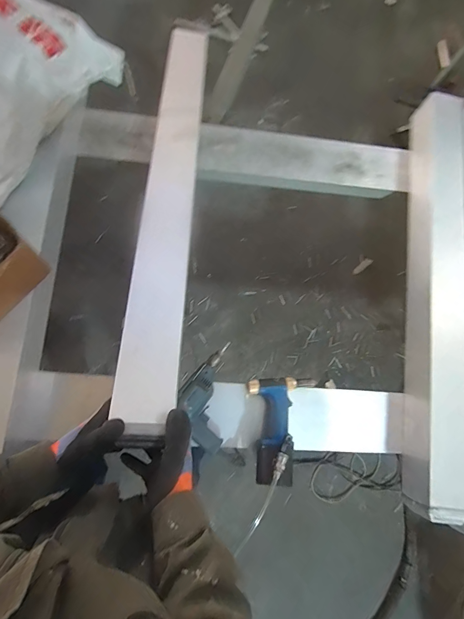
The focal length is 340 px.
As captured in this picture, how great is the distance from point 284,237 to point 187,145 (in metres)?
0.889

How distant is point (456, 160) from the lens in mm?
887

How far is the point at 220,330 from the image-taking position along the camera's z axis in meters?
1.432

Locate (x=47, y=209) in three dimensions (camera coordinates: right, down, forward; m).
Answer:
(-0.413, -0.224, 0.751)

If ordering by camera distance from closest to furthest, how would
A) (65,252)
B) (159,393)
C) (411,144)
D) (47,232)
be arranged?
1. (159,393)
2. (47,232)
3. (411,144)
4. (65,252)

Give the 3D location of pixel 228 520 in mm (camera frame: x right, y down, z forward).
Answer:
(-15, 807, 1287)

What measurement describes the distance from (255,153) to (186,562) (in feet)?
3.097

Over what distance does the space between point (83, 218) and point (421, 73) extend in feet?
6.722

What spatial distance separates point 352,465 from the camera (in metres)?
1.387

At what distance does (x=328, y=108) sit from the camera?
1949 millimetres

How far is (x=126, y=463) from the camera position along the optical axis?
56.7cm

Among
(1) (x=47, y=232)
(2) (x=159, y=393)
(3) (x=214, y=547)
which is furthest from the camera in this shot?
(1) (x=47, y=232)

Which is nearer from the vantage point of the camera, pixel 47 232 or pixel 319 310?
pixel 47 232

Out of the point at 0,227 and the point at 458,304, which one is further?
the point at 458,304

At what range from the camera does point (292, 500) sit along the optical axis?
52.79 inches

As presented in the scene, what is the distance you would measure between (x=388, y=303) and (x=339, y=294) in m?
0.209

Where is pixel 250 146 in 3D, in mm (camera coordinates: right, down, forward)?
(54, -471, 969)

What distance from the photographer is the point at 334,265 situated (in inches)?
61.46

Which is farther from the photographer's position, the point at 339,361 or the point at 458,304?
the point at 339,361

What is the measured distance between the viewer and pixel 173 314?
597mm

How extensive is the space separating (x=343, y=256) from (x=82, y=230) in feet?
3.784

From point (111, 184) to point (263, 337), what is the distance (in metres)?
0.918

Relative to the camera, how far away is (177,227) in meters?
0.663
